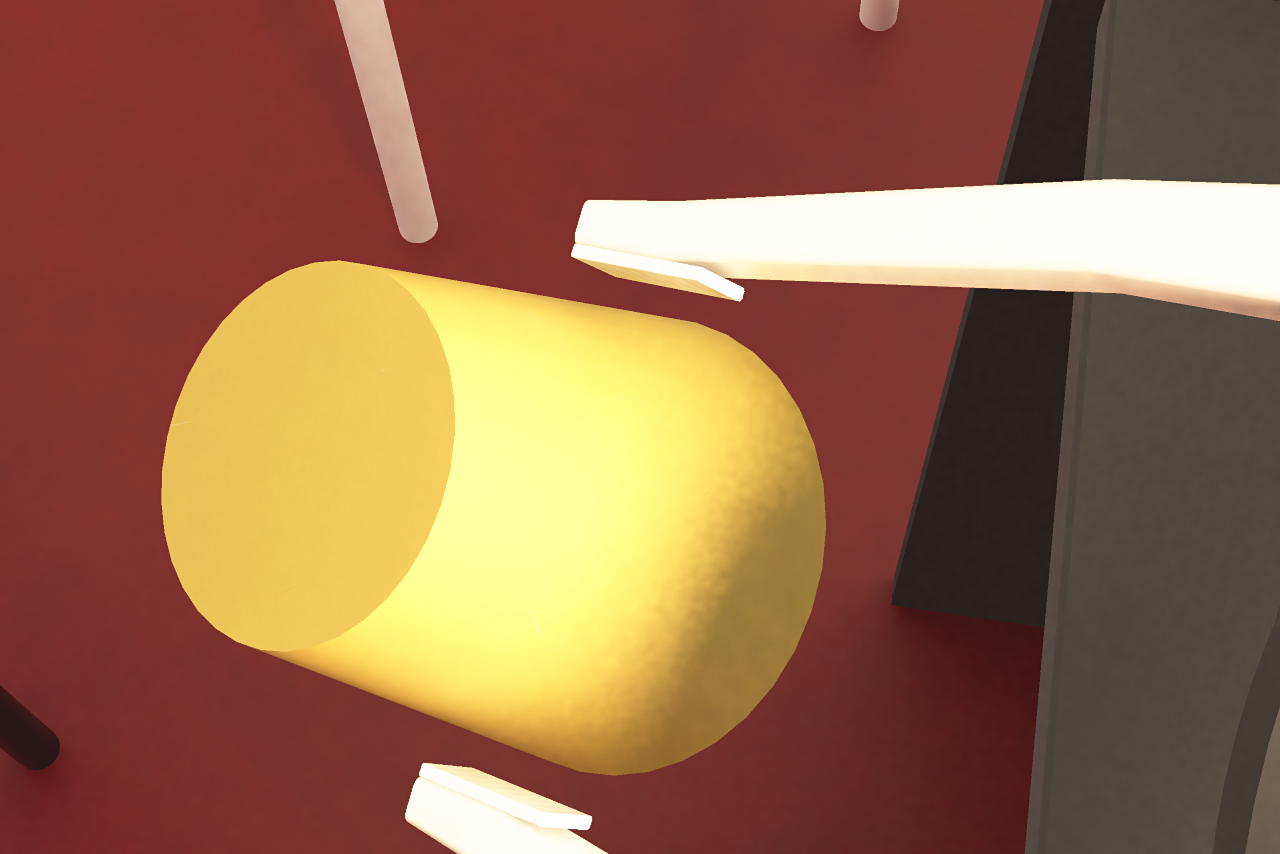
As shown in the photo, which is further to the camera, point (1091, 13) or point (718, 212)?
point (1091, 13)

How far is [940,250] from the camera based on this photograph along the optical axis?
0.26 meters

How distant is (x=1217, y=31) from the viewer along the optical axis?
1.964ft

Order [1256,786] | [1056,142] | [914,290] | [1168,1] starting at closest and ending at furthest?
[1256,786] → [1168,1] → [1056,142] → [914,290]

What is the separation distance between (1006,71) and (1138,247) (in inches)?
49.74

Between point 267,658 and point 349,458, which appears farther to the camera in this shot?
point 267,658

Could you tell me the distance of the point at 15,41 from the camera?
149.8cm

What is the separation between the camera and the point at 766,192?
1.43m

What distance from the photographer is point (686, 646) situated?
0.957 feet

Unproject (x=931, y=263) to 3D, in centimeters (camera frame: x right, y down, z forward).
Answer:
(3.8, -2.1, 25.7)

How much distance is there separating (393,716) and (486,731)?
39.19 inches

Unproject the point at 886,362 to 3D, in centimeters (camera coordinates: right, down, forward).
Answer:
(17.0, -4.4, 136.8)

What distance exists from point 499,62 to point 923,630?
0.53 metres

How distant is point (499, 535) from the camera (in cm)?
26.0

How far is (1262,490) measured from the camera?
538 millimetres

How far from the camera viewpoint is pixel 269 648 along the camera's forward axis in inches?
10.39

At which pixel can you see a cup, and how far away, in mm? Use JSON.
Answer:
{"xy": [499, 509], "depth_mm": 259}

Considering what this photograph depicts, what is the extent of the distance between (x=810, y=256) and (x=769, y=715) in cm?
102.5
